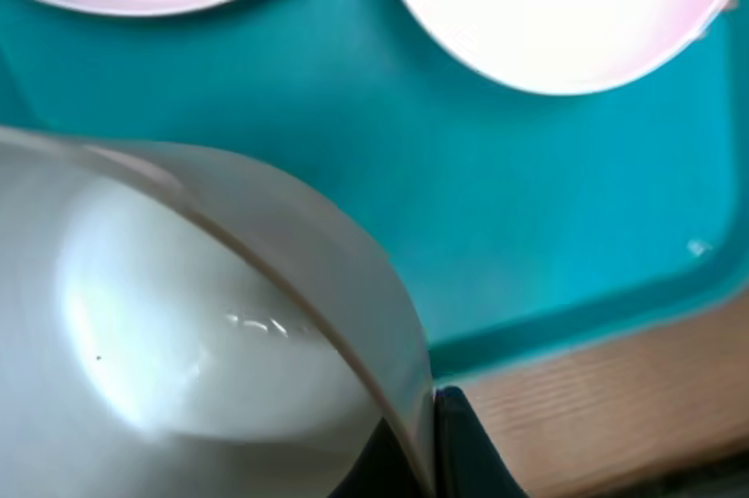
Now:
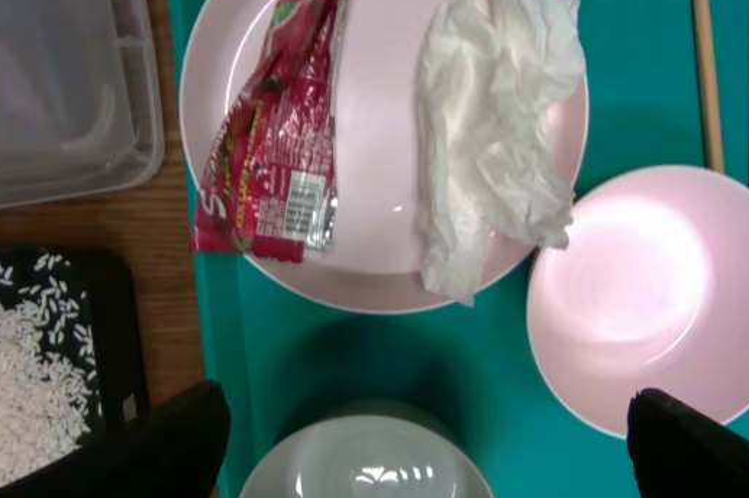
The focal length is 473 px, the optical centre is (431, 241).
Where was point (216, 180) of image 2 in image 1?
out of view
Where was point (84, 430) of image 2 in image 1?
out of view
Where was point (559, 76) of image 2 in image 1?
out of view
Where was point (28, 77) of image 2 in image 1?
out of view
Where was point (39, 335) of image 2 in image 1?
out of view
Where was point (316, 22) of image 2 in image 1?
out of view
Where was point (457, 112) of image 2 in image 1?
out of view
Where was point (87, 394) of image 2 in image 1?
out of view
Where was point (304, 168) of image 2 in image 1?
out of view
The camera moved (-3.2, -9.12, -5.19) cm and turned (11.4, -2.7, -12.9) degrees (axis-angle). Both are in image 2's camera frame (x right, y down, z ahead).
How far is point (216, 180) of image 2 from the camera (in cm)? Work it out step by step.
In image 1: out of view, so can't triangulate
Depth by eye ≈ 19.6 cm
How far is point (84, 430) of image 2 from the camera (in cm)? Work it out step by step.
In image 1: out of view, so can't triangulate
Depth by eye ≈ 24.7 cm
